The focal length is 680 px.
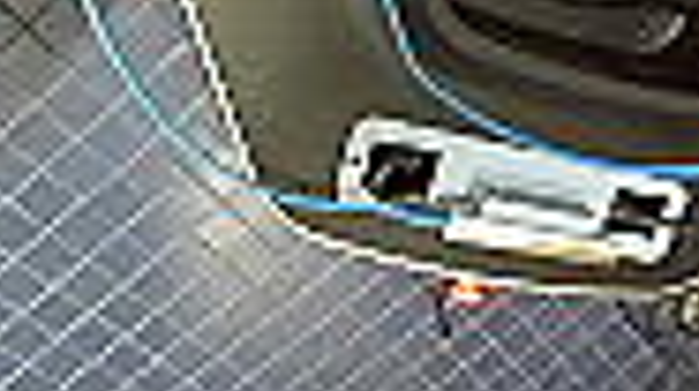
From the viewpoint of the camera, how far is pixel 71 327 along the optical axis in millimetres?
790

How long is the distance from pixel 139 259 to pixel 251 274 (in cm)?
12.9

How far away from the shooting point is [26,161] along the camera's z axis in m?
0.692

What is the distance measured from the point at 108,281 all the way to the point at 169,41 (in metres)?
0.289

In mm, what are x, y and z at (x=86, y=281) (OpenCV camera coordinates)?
(-296, 97, 765)

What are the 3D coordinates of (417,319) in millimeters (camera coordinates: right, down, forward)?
(88, 162, 884)

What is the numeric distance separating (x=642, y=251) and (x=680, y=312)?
2.055 ft

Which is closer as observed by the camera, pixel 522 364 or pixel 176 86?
pixel 176 86

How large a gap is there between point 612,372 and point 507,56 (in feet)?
2.643

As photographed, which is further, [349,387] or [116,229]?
[349,387]

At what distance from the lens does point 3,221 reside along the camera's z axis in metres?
0.716

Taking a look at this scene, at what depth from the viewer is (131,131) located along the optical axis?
0.696 m

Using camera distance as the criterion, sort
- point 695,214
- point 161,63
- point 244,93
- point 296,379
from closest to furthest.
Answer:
1. point 244,93
2. point 695,214
3. point 161,63
4. point 296,379

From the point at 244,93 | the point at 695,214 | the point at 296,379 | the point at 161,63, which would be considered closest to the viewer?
the point at 244,93

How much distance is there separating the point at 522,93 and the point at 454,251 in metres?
0.100

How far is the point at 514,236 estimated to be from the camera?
1.217 feet

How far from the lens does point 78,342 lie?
80.1cm

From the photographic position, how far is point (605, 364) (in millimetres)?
994

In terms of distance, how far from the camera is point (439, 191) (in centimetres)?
38.7

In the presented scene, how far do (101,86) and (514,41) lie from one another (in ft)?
1.496

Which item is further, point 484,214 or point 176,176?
point 176,176

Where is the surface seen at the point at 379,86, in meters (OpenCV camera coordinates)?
(0.016, -0.059, 0.362)

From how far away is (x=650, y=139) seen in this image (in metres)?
0.405
